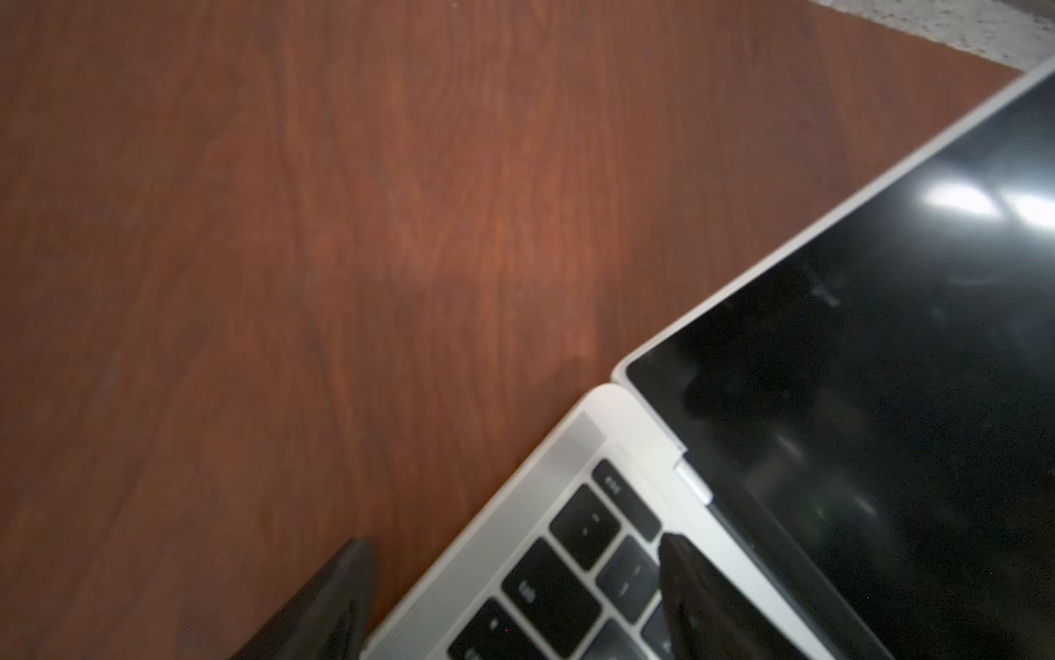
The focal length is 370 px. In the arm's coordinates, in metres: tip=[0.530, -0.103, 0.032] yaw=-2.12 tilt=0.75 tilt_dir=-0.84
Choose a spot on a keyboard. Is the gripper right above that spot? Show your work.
Keyboard: pixel (554, 589)
Where the gripper would land: (510, 531)
Offset right in the picture ~ 0.014 m
Offset up in the picture ~ -0.015 m
Picture right, in the arm's axes = (cos(yaw), sin(yaw)) = (cos(-2.12), sin(-2.12)) = (-0.522, -0.853)
Picture up, in the arm's axes = (-sin(yaw), cos(yaw)) = (0.853, -0.522)
Move = offset right * picture right + offset up * picture up = 0.014 * (-0.522, -0.853) + (-0.015) * (0.853, -0.522) = (-0.020, -0.004) m
New position = tip + move = (0.530, -0.103) + (-0.020, -0.004) = (0.510, -0.107) m
Length of the move = sqrt((-0.020)**2 + (-0.004)**2) = 0.02040 m
Lined up (within 0.02 m)? 0.02040 >= 0.02, so no
